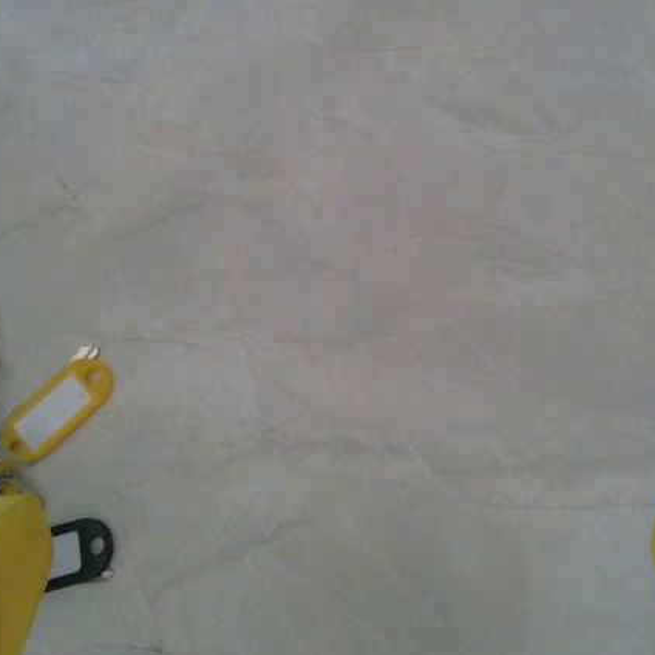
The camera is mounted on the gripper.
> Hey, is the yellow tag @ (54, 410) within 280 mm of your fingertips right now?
yes
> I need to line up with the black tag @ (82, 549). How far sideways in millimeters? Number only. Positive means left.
98
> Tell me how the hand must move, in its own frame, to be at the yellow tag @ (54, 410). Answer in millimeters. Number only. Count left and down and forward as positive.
(118, 77, 130)
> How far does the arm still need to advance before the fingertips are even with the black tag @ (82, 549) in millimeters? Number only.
92
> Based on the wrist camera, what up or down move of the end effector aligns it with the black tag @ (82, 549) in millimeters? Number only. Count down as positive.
112
